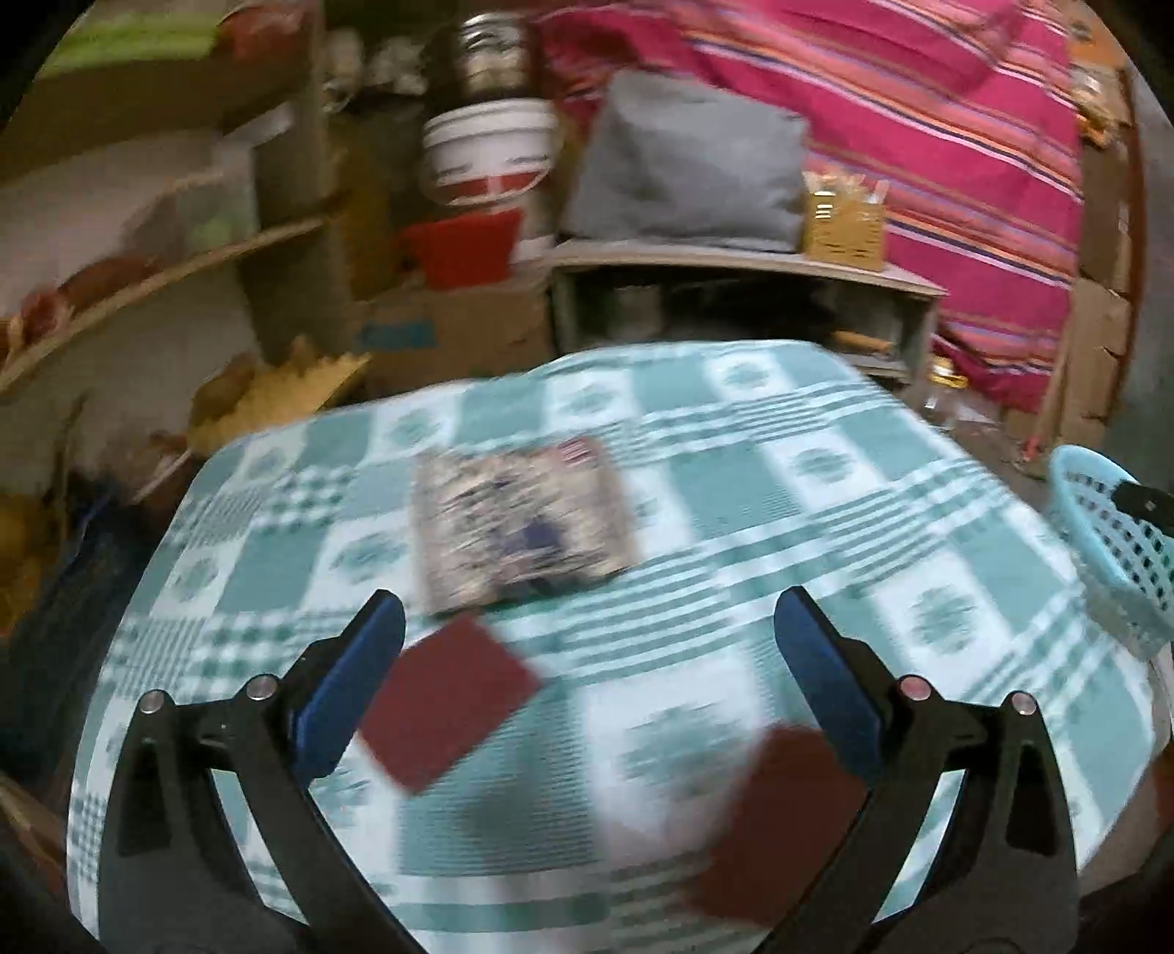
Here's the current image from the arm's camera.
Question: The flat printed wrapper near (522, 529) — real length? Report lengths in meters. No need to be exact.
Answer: Looks like 0.12 m.

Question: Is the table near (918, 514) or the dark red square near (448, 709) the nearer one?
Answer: The dark red square.

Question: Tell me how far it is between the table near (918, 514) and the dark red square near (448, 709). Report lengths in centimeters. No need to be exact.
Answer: That's roughly 30 cm.

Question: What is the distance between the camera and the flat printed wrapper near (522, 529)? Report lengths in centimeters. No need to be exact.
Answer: Around 23 cm.

